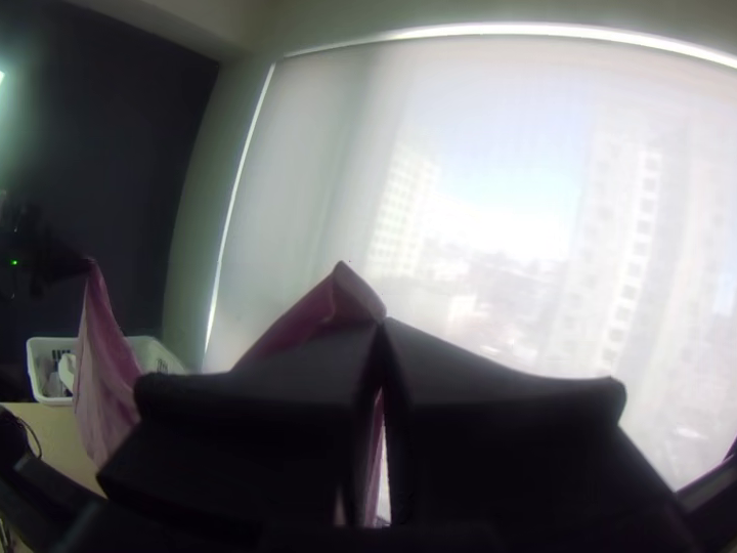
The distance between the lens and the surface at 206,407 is 0.039 m.
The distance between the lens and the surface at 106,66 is 1.074 m.
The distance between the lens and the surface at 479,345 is 0.783 m.
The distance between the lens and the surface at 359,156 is 0.987 m.
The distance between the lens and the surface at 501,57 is 0.733 m.
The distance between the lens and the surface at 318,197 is 1.077 m.
